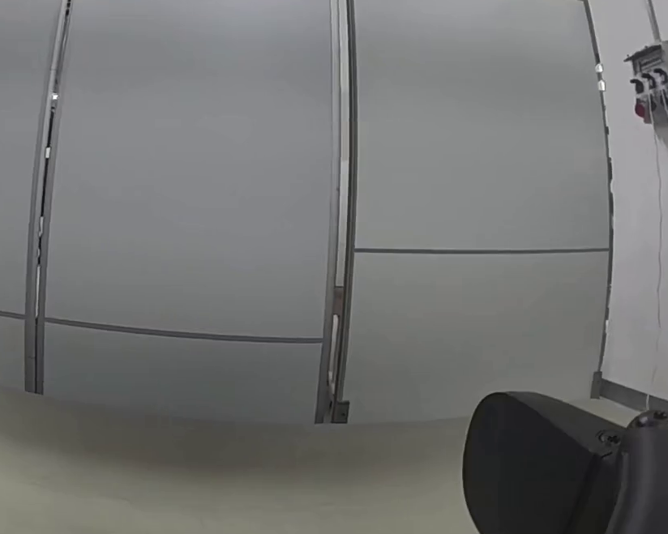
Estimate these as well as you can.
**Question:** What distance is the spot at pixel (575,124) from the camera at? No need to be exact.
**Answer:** The camera is 1.7 m from the spot at pixel (575,124).

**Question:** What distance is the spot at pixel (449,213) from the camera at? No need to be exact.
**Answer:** The camera is 1.6 m from the spot at pixel (449,213).

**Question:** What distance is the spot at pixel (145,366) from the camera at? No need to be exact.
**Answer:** The camera is 1.4 m from the spot at pixel (145,366).

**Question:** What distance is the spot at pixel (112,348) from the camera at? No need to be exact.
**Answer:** The camera is 1.4 m from the spot at pixel (112,348).

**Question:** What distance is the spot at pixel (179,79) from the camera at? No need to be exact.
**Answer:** The camera is 1.4 m from the spot at pixel (179,79).

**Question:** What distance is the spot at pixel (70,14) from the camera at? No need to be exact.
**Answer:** The camera is 1.3 m from the spot at pixel (70,14).

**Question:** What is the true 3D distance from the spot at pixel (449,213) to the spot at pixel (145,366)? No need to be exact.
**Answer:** My estimate is 1.2 m.

